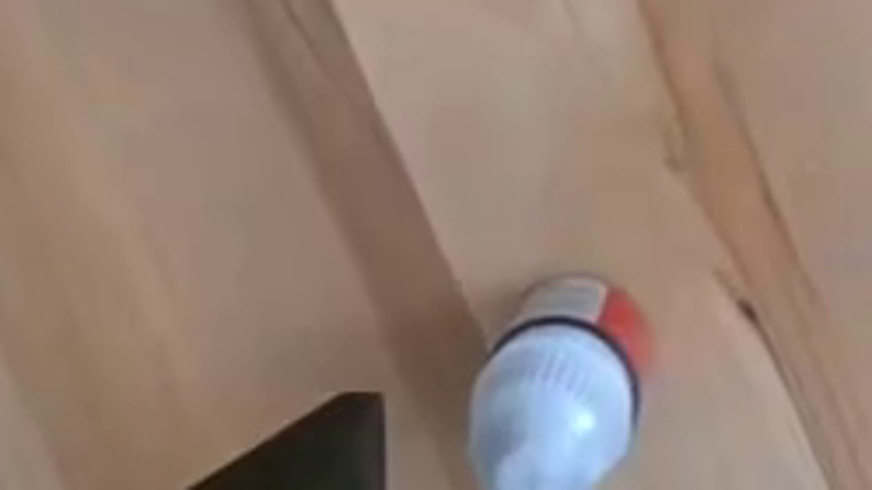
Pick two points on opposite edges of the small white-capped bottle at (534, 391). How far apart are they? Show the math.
Actual span ≈ 1.7 cm
Edge pixels: (476, 380), (634, 410)
Apparent span = √((634 - 476)² + (410 - 380)²) = 161 px
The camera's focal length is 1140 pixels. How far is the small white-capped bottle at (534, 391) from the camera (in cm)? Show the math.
Depth = focal length × actual span / apparent span = 1140 × 1.7 / 161 = 12.0 cm
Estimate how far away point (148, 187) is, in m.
0.155
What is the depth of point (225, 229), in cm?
15.5
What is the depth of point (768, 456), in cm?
15.0
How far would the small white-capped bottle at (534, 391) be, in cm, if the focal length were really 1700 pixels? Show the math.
Depth = focal length × actual span / apparent span = 1700 × 1.7 / 161 = 18.0 cm
